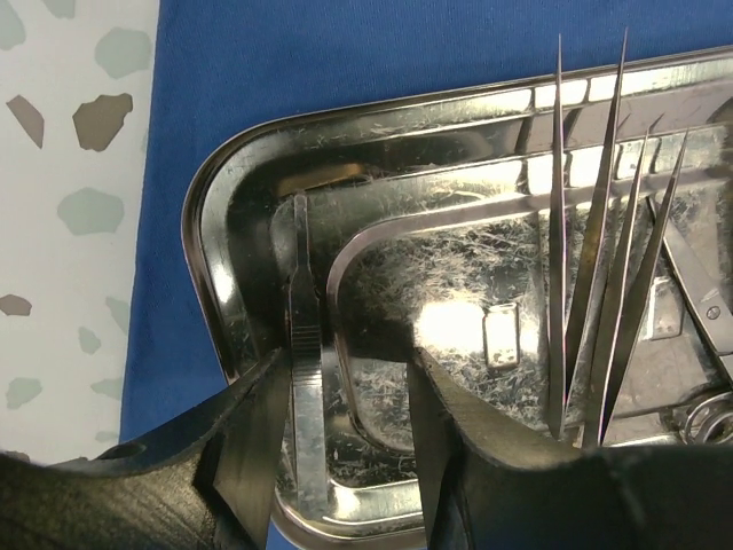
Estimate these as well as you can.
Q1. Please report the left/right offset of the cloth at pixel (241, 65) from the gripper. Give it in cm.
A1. Should be 2.8 centimeters left.

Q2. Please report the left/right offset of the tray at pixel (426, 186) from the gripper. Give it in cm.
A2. Should be 2.4 centimeters right.

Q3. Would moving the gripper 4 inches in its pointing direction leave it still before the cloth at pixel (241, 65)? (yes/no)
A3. No

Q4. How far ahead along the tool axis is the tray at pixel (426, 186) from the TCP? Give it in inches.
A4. 1.2 inches in the pointing direction.

